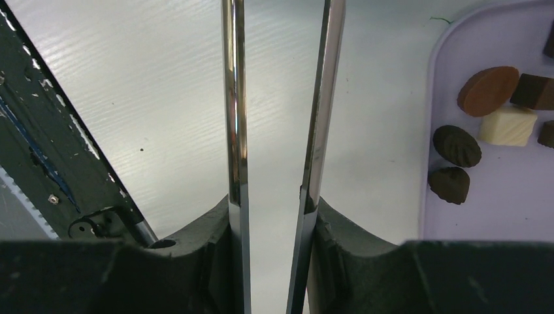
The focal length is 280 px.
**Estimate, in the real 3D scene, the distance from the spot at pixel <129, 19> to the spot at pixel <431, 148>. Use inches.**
10.1in.

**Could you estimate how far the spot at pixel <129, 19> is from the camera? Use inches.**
8.6in.

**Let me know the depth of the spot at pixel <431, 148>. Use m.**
0.219m.

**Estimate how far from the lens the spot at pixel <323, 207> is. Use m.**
0.108m.

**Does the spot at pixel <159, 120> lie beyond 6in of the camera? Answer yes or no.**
Yes.

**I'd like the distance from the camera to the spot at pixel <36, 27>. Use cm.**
23.3cm.

